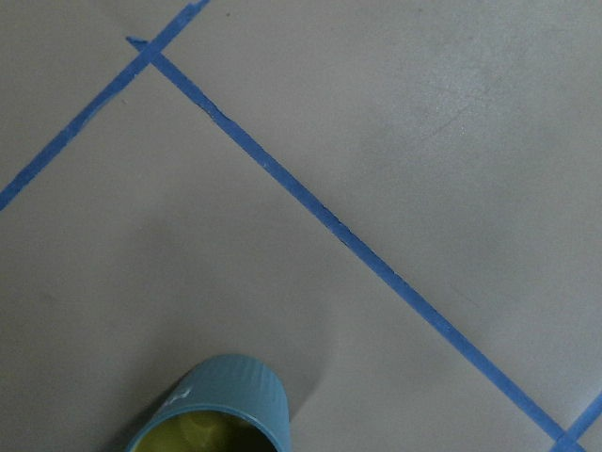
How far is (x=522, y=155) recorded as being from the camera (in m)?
0.310

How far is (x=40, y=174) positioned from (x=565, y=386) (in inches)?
15.62

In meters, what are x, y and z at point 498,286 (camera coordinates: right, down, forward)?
(0.139, 0.044, 0.308)

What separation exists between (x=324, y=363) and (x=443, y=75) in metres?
0.220

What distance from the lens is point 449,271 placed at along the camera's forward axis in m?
0.307

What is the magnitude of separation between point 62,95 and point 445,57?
10.63 inches

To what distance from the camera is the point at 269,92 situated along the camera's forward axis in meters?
0.306

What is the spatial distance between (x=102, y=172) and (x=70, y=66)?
0.078 metres

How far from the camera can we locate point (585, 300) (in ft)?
1.016

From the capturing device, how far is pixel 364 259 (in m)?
0.305

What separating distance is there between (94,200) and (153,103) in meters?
0.079

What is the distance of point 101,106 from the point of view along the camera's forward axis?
30.2cm

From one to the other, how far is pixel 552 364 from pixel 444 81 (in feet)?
0.707

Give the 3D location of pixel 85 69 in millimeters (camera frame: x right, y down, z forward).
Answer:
(-151, -108, 302)

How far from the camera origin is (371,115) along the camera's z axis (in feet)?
1.009

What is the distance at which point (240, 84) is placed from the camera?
0.305 metres

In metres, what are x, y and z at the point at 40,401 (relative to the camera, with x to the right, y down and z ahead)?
(-0.178, 0.120, 0.294)

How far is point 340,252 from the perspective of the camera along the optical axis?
305 millimetres
